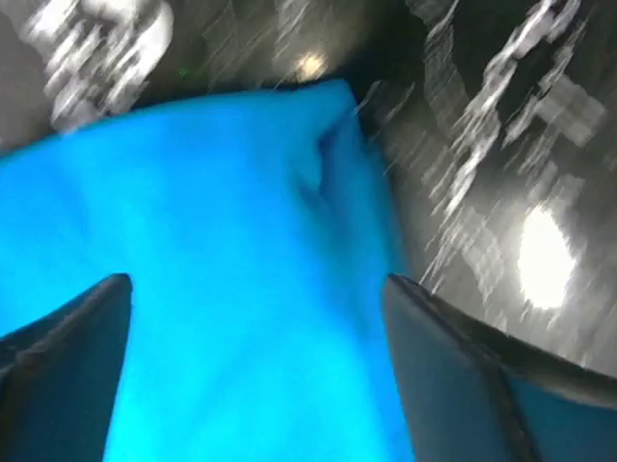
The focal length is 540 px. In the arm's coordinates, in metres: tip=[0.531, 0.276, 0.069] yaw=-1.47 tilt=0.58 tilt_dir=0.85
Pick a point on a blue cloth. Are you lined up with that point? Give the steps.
Blue cloth: pixel (243, 210)
Going straight down, the gripper lands at: (301, 230)
Gap right in the picture ≈ -0.021 m
Gap up in the picture ≈ 0.003 m
Picture right, in the arm's axes = (cos(yaw), sin(yaw)) = (cos(-1.47), sin(-1.47)) = (0.101, -0.995)
Picture up, in the arm's axes = (-sin(yaw), cos(yaw)) = (0.995, 0.101)
Move = gap right × picture right + gap up × picture up = -0.021 × (0.101, -0.995) + 0.003 × (0.995, 0.101) = (0.001, 0.021) m
New position = tip + move = (0.531, 0.276) + (0.001, 0.021) = (0.532, 0.297) m
Length of the move = √(0.001² + 0.021²) = 0.021 m
Lined up (within 0.02 m)? 0.021 ≥ 0.02, so no
